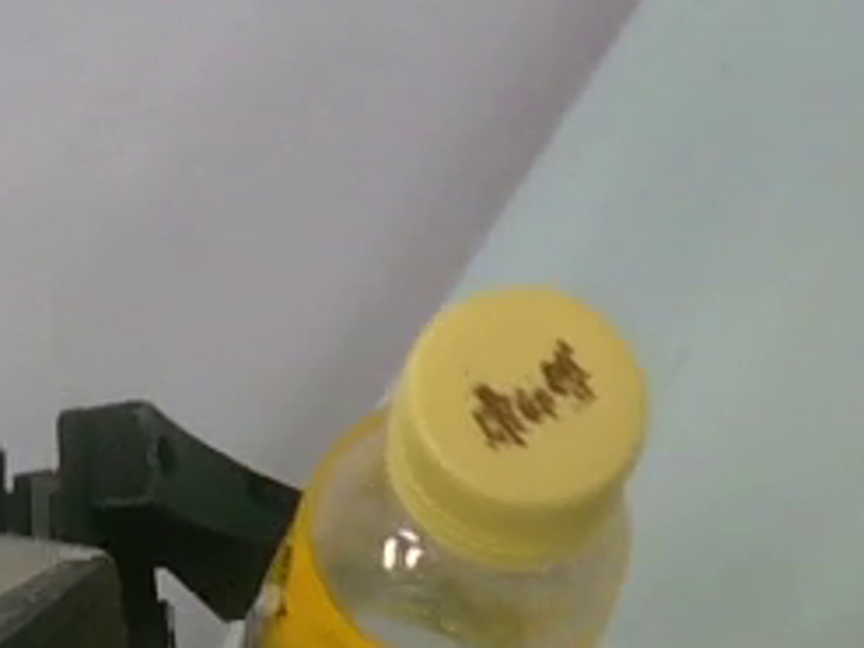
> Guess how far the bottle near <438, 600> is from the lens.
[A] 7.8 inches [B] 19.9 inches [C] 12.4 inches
[A] 7.8 inches
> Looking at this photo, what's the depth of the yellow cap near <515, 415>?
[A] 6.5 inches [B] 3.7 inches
[A] 6.5 inches
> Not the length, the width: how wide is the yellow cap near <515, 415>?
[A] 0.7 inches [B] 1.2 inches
[B] 1.2 inches
